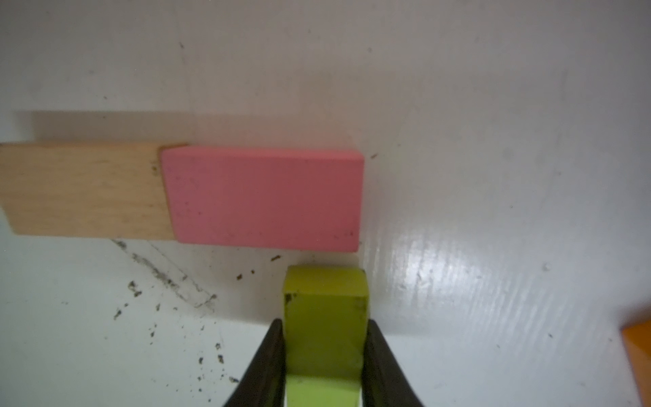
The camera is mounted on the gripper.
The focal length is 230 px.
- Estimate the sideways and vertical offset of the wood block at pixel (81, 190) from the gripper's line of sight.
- 0.078 metres left, 0.059 metres up.
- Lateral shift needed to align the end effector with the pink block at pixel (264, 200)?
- 0.018 metres left.
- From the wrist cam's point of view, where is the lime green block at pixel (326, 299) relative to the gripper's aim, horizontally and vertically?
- 0.000 metres right, 0.027 metres up.
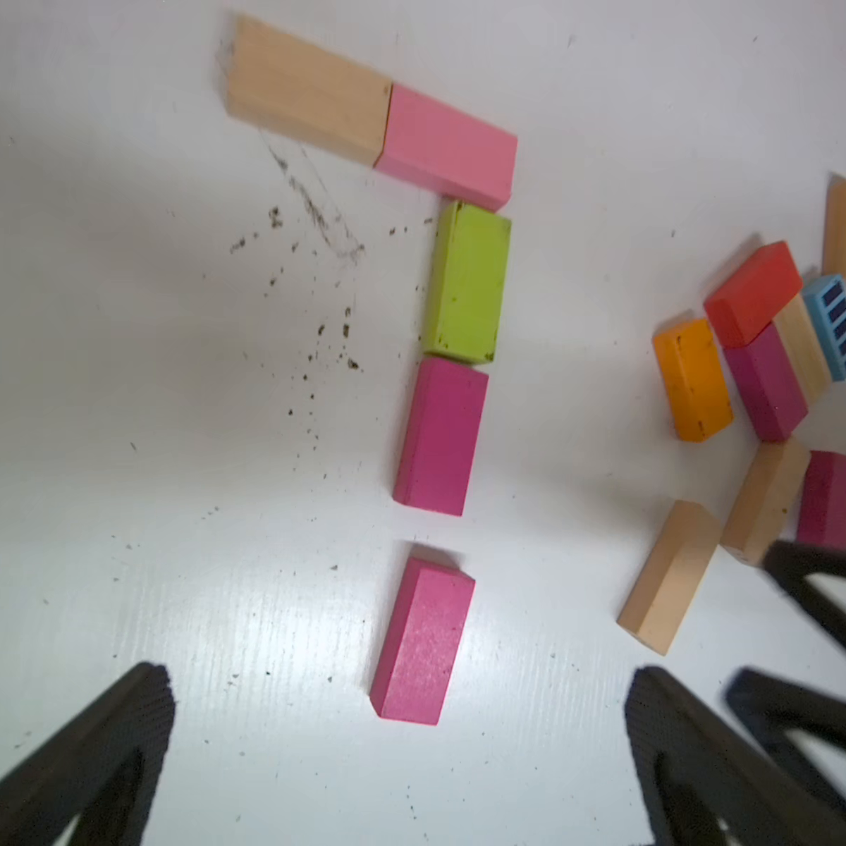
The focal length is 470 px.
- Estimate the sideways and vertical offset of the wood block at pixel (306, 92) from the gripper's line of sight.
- 0.036 metres left, 0.111 metres up.
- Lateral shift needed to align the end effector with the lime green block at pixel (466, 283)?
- 0.027 metres right.
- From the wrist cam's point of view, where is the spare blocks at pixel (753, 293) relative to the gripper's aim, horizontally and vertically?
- 0.196 metres right, 0.029 metres up.
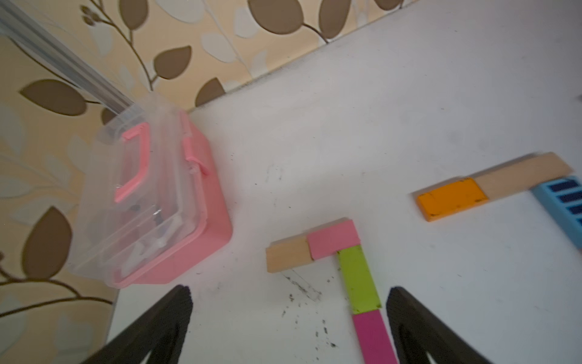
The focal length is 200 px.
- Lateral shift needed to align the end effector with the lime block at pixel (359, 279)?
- 0.073 metres right.
